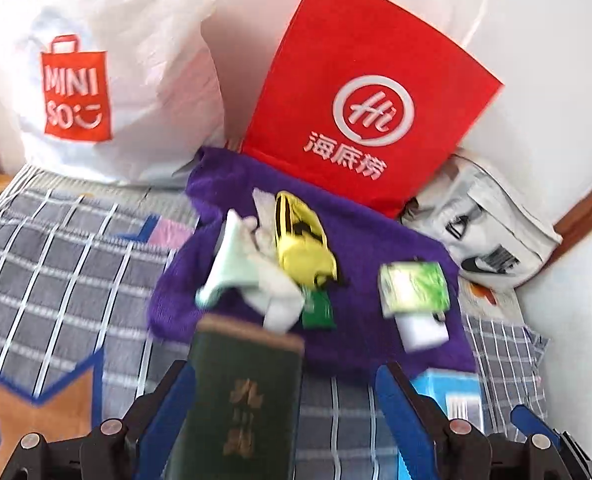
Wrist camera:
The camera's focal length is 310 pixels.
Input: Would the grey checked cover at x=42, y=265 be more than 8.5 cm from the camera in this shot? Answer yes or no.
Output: Yes
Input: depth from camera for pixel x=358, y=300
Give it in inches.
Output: 12.9 in
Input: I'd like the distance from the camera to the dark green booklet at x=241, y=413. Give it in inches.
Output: 6.2 in
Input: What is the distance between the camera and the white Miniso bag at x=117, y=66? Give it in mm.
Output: 171 mm
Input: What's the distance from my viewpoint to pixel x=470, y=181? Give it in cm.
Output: 37.4 cm
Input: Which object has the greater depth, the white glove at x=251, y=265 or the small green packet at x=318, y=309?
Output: The small green packet
